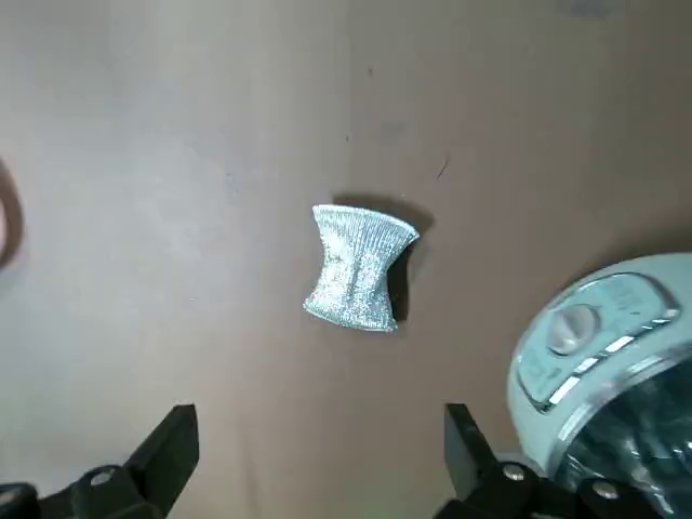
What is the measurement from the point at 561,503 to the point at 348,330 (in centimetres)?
33.2

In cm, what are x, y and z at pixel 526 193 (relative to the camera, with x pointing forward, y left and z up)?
(34.8, -14.9, 5.7)

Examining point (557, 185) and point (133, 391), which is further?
point (133, 391)

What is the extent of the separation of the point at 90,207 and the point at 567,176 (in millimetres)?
444

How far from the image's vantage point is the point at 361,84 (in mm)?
338

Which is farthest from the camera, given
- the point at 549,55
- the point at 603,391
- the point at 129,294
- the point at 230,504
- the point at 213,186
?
the point at 230,504

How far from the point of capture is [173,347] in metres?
0.464

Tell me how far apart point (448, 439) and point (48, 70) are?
0.450 meters

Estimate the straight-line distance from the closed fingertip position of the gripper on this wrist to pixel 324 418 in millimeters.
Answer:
334

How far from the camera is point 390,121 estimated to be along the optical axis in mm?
345

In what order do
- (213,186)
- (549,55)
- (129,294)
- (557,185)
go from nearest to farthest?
(549,55)
(557,185)
(213,186)
(129,294)

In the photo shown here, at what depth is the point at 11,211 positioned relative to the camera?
435 millimetres

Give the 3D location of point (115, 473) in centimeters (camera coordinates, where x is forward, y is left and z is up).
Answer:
(9.7, 5.4, -5.0)

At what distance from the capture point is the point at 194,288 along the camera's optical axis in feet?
1.420

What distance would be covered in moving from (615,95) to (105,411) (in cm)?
62.6

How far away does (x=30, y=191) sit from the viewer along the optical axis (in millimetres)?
422

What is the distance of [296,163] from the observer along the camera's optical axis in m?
0.370

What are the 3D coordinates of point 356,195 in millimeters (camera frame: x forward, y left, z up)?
(372, -8, 59)

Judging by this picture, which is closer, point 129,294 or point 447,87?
point 447,87

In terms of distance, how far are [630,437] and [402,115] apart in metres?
0.324

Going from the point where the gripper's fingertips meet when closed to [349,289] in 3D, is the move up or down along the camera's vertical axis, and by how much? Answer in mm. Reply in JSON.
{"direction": "up", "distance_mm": 29}

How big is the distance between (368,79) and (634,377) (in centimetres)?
27.8

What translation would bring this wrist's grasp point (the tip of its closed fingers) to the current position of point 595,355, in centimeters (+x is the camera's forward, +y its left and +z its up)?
(11.0, -16.7, -0.5)

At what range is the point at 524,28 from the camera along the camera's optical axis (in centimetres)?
30.6

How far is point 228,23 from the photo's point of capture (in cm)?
33.7

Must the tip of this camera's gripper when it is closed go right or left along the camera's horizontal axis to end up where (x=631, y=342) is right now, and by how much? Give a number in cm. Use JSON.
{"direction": "right", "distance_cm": 18.3}

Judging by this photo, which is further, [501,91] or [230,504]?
[230,504]
